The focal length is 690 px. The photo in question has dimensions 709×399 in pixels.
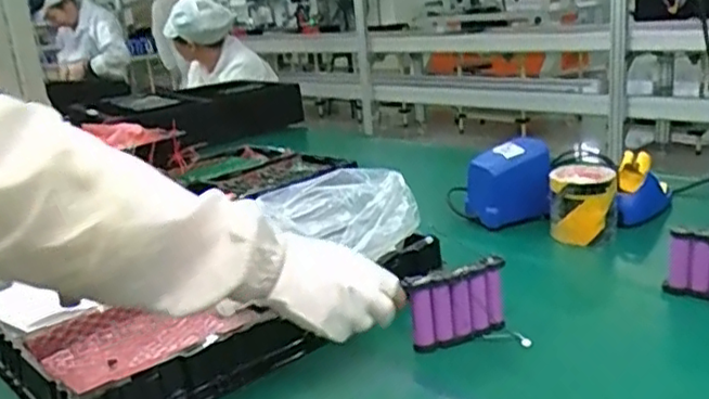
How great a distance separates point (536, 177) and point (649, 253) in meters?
0.21

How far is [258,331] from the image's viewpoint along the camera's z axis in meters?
0.71

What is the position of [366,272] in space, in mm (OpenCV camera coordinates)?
(11, 67, 640)

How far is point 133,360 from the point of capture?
2.451ft

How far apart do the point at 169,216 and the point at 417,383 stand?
31.9 centimetres

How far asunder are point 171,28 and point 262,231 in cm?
179.1

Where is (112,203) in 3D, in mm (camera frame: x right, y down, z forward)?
(-177, 3, 508)

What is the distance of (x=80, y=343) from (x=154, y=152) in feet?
2.26

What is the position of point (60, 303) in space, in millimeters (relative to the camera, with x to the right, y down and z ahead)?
(-349, 123, 824)

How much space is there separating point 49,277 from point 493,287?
1.480 feet

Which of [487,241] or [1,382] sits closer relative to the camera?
[1,382]

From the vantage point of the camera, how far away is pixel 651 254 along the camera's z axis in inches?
41.99

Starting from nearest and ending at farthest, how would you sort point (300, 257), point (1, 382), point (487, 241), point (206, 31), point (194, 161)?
1. point (300, 257)
2. point (1, 382)
3. point (487, 241)
4. point (194, 161)
5. point (206, 31)

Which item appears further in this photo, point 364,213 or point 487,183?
point 487,183

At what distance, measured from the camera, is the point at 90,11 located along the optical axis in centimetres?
267.9

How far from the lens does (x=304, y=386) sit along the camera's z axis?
2.302 feet

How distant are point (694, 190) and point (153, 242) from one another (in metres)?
0.99

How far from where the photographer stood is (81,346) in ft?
2.50

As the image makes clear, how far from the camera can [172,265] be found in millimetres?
550

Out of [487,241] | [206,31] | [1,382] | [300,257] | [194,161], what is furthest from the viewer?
[206,31]

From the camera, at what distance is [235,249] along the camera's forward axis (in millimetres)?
579

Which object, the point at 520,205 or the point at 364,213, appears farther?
the point at 520,205

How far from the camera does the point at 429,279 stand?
2.382 ft
